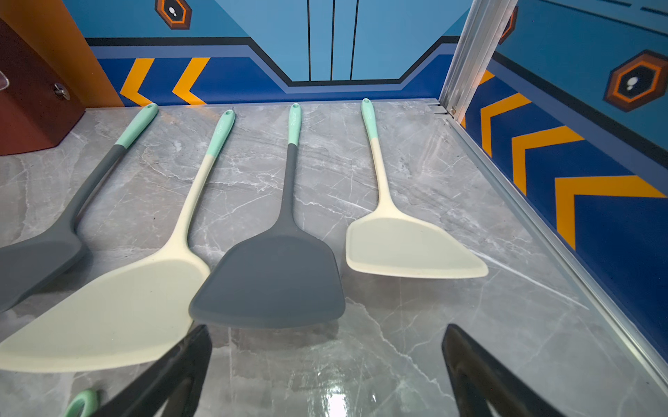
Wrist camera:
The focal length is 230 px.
Measured from the camera, the farther of the surface at (x=509, y=303) and the surface at (x=168, y=193) is the surface at (x=168, y=193).
Comparing the surface at (x=108, y=199) with the surface at (x=158, y=377), the nearer to the camera is the surface at (x=158, y=377).
Relative to the camera, the surface at (x=359, y=378) sits at a depth of 151 mm.
The surface at (x=597, y=336) is at a depth of 174 mm.
Seen from the camera, the surface at (x=296, y=252) lies at a depth of 186 mm.
